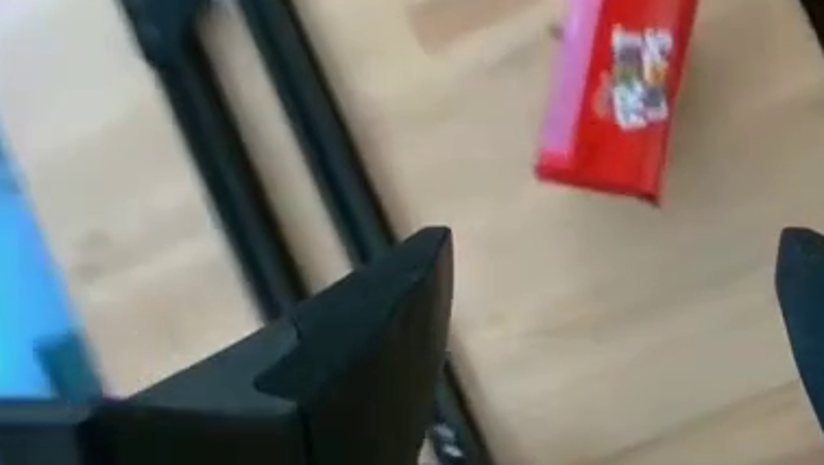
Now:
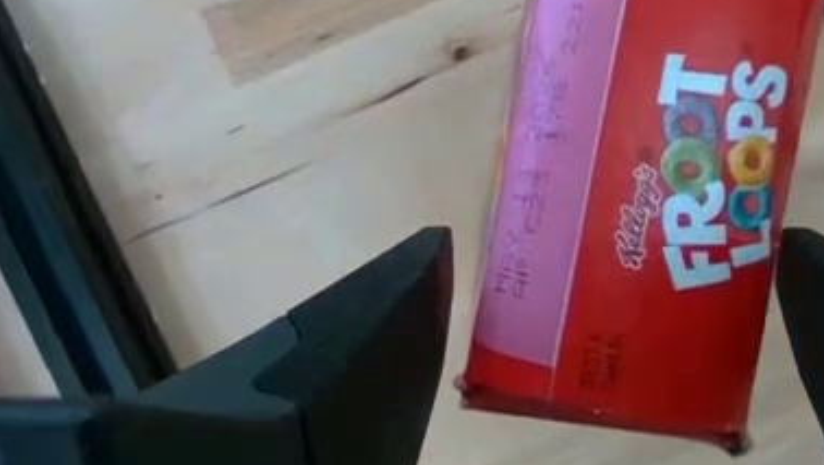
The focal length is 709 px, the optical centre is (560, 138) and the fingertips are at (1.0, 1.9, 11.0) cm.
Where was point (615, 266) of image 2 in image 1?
[594, 117]
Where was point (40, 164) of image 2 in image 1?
[321, 101]
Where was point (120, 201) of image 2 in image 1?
[362, 123]
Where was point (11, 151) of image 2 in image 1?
[307, 94]
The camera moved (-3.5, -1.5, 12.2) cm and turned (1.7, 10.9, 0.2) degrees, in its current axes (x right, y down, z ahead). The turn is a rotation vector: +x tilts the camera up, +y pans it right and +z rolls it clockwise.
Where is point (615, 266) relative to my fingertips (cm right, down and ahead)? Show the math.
In image 1: (594, 117)
Lens distortion: small
With the camera's turn undone = (594, 117) rotated by (-1.7, -10.9, -0.2) degrees = (458, 138)
Shift in x = 458 - 615 = -157 px
Pixels from centre = 458 - 560 = -102 px
Depth = (focal length * move right - pixels from centre * move ahead) / shift = (709 * (-3.5) - (-102) * 12.2) / (-157) = (-2481.5 - (-1244.4)) / (-157) = -1237.1 / (-157) = 7.9 cm
Right of the camera = (x - centre x) * depth / focal length = (615 - 560) * 7.9 / 709 = 0.6 cm
Down from the camera = (y - centre y) * depth / focal length = (266 - 138) * 7.9 / 709 = 1.4 cm
From the fingertips = (right, down, depth) - fingertips = (0.6, 1.4, 7.9) - (1.0, 1.9, 11.0) = (-0.4, -0.5, -3.1) cm
Would closing now pinch that exact spot? maybe
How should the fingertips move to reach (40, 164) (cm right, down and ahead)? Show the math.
In image 1: (321, 101)
Lens distortion: small
With the camera's turn undone = (321, 101) rotated by (-1.7, -10.9, -0.2) degrees = (159, 121)
Shift in x = 159 - 40 = 119 px
Pixels from centre = 159 - 560 = -401 px
Depth = (focal length * move right - pixels from centre * move ahead) / shift = (709 * (-3.5) - (-401) * 12.2) / 119 = (-2481.5 - (-4892.2)) / 119 = 2410.7 / 119 = 20.3 cm
Right of the camera ≈ -15.1 cm
Down from the camera ≈ 0.8 cm
From the fingertips = (right, down, depth) - fingertips = (-15.1, 0.8, 20.3) - (1.0, 1.9, 11.0) = (-16.1, -1.1, 9.3) cm
Would closing now pinch that exact spot? no
